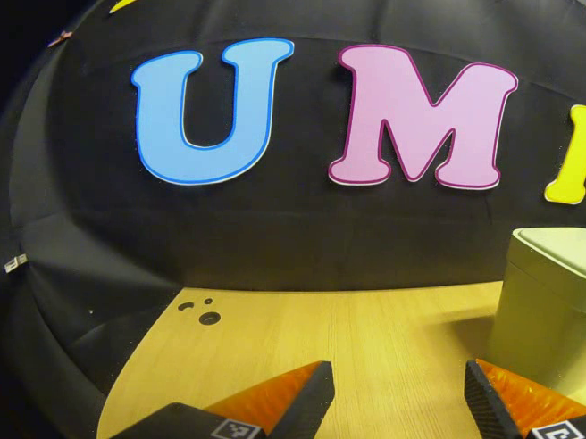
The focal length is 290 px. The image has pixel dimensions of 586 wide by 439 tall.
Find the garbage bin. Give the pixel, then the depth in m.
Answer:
(565,312), 0.191 m

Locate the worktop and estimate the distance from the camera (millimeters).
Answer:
(359, 339), 513 millimeters

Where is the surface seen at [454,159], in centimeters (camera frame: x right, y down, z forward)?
(29.5, -13.7, 46.9)

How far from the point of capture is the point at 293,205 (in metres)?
0.564

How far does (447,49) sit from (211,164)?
0.481m

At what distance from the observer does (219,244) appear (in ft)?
2.084

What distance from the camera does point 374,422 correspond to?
31.1 cm

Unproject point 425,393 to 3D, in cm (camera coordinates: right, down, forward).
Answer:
(18.5, 31.8, 34.3)

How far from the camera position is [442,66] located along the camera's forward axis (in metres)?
0.394

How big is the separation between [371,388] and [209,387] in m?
0.288

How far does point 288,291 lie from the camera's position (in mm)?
699

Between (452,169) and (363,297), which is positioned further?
(363,297)

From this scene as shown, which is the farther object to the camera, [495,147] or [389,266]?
[389,266]

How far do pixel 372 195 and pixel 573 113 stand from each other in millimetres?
521

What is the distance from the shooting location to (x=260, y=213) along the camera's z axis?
1.904 feet

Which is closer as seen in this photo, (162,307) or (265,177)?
(265,177)

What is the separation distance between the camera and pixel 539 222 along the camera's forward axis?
0.484 m

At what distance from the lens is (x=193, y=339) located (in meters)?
0.560

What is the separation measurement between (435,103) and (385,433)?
62.2 cm
